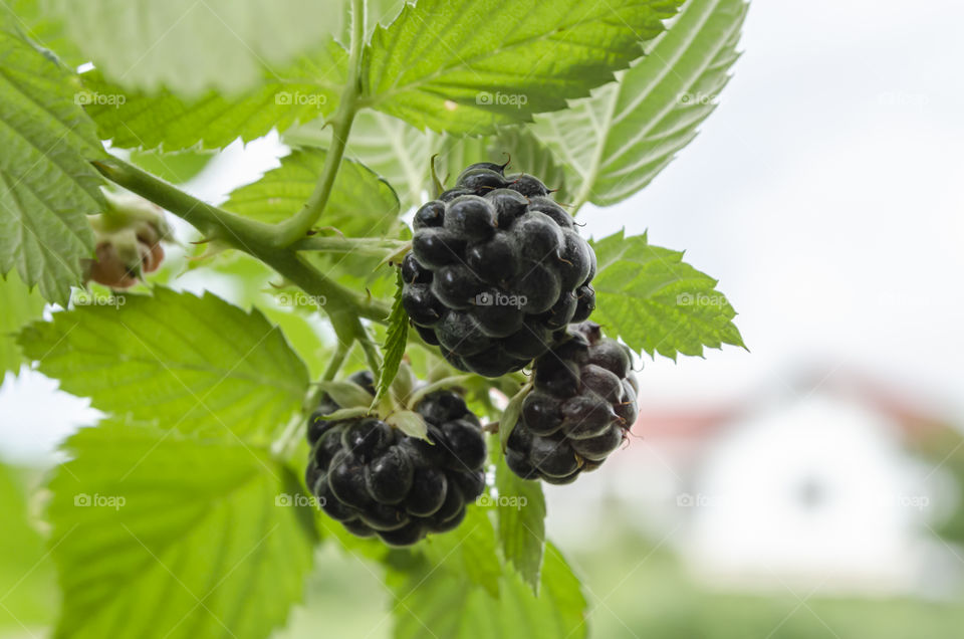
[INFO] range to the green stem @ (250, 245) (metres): 0.130
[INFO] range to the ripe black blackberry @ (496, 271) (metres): 0.118
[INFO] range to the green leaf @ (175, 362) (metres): 0.146
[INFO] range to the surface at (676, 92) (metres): 0.155
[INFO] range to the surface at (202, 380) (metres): 0.149
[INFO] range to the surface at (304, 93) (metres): 0.139
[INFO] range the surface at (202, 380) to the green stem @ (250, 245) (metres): 0.026
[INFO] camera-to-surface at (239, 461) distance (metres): 0.160
